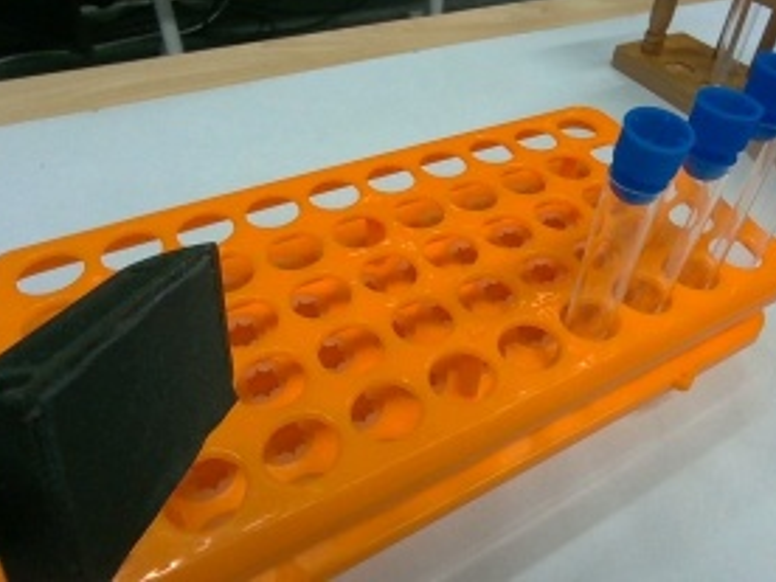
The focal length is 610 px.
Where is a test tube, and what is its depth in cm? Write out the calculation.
Position in the image: (653, 141)
Endpoints: (593, 213), (649, 231)
Size in the image = sqrt((649 - 593)^2 + (231 - 213)^2) = 59 px
Actual size: about 1.5 cm
Depth = focal length * actual size / size in the image = 610 * 1.5 / 59 = 15.5 cm
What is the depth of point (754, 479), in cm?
20.2
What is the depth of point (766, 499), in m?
0.197
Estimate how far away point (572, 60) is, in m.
0.430
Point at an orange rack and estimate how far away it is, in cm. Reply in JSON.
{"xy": [417, 380], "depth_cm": 16.2}
